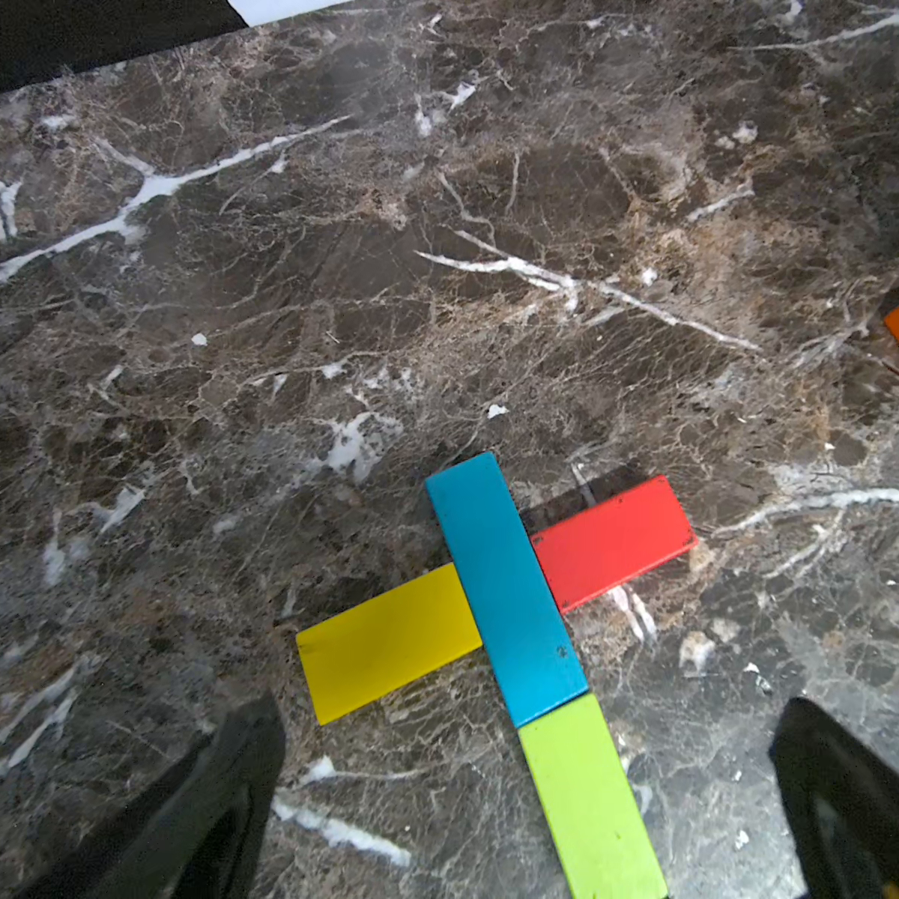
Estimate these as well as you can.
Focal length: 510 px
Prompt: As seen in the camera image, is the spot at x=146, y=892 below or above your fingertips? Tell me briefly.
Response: In the camera image, the spot at x=146, y=892 is below the fingertips.

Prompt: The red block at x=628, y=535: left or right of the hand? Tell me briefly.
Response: Should be right.

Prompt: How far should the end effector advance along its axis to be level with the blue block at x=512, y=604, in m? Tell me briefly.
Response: Looks like 0.076 m.

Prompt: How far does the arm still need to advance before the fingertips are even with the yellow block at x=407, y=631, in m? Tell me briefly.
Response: Around 0.068 m to go.

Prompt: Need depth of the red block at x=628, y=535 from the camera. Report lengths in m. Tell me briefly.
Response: About 0.194 m from the camera.

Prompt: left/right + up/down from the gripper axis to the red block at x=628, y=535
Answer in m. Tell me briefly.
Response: Move the gripper 0.042 m right and 0.032 m down.

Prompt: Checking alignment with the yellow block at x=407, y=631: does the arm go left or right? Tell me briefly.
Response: I'm going with left.

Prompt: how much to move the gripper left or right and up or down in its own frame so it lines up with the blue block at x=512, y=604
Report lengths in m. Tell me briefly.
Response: The gripper should go 0.002 m left and 0.046 m down.

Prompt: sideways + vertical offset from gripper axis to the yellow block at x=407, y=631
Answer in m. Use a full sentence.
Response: It's 0.039 m left and 0.051 m down in the gripper's frame.

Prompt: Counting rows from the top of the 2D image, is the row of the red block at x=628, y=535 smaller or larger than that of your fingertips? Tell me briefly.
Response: The row number is smaller for the red block at x=628, y=535.

